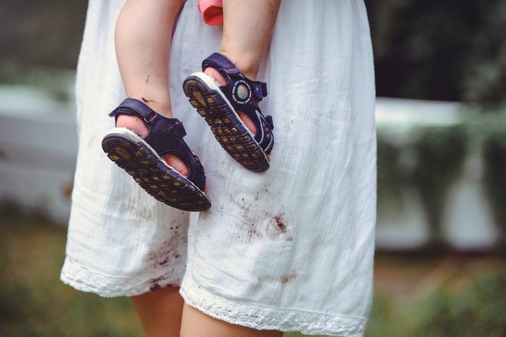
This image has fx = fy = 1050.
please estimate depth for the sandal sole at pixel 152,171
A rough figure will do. About 112 centimetres.
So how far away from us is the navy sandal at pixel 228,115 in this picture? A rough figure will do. About 108 centimetres.
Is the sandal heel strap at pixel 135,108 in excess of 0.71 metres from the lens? Yes.
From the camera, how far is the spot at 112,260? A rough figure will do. About 125 centimetres.
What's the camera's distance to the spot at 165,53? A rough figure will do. About 118 centimetres.
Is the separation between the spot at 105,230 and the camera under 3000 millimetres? Yes.
